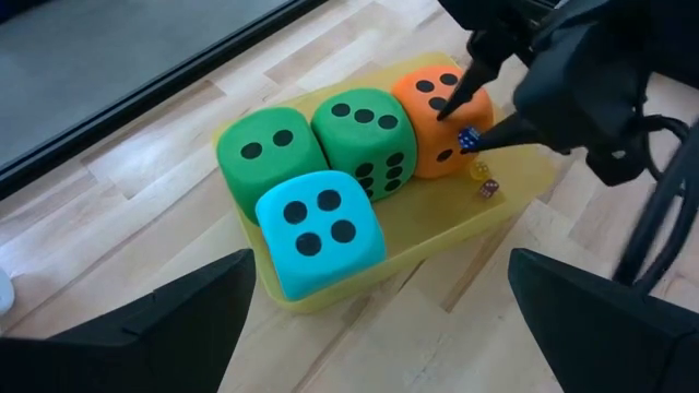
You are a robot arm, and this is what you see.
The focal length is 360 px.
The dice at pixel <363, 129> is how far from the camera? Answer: 0.296 m
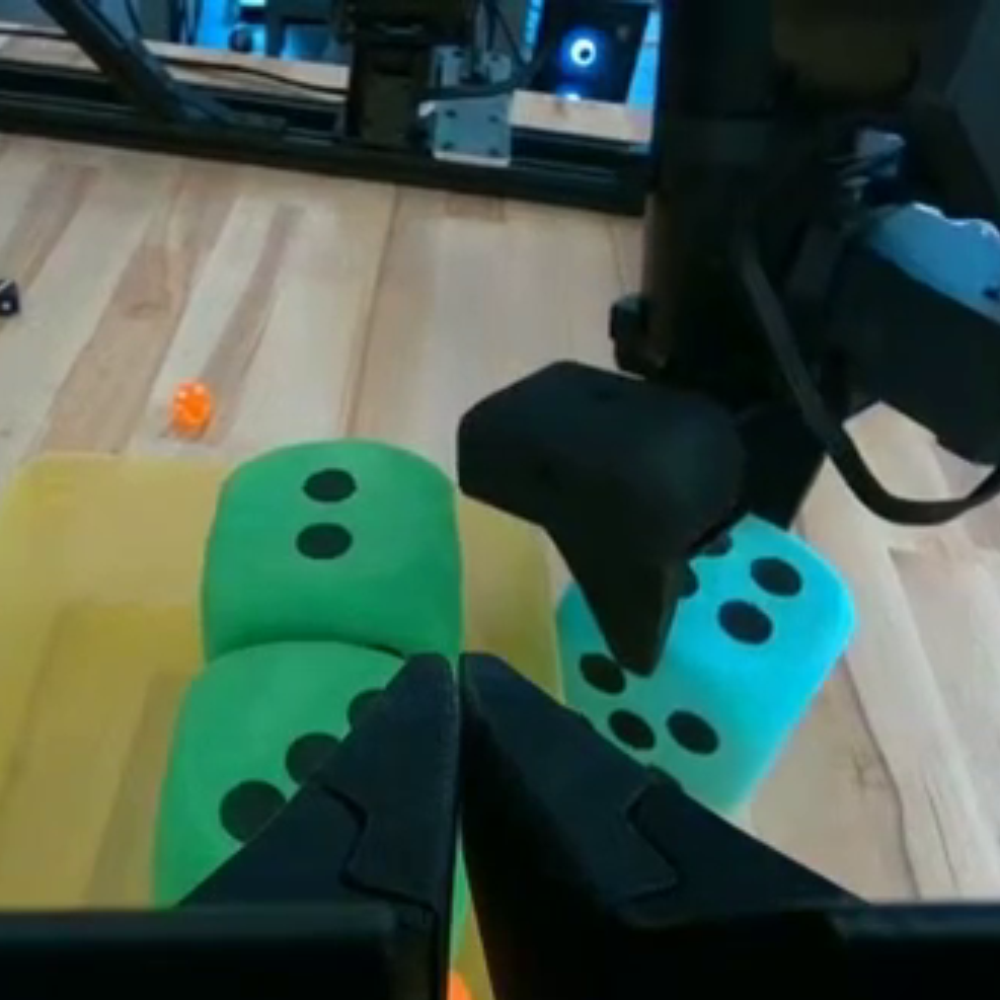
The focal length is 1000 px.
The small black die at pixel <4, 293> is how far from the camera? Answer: 0.514 m
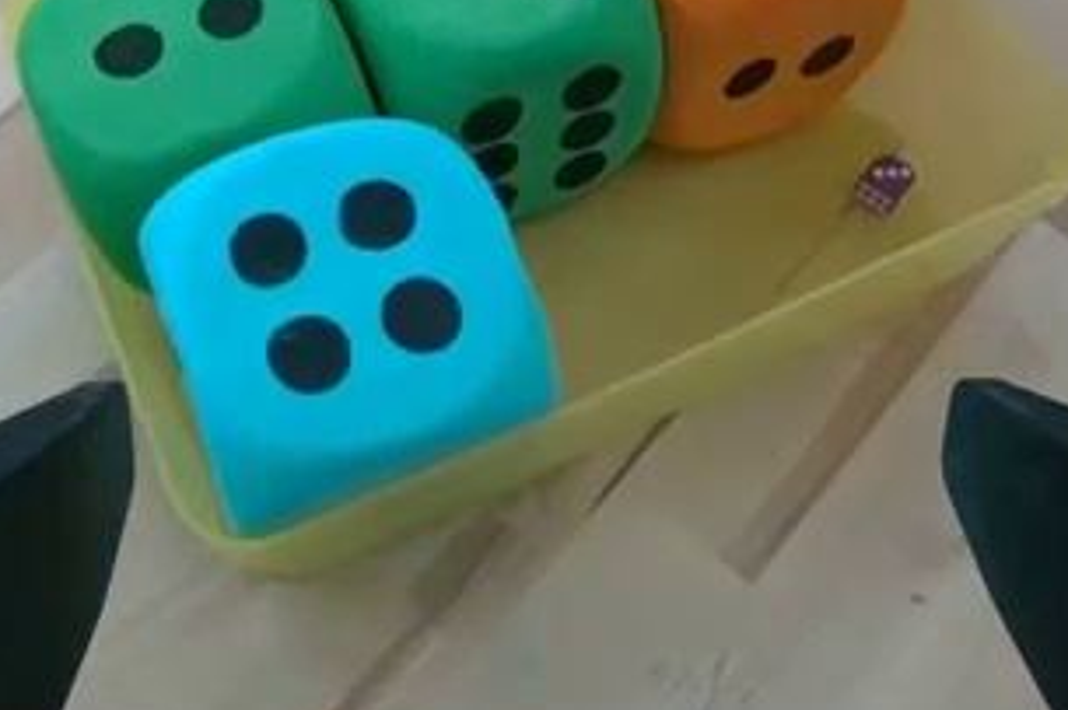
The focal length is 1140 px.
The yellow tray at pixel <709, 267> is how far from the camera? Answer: 0.345 m
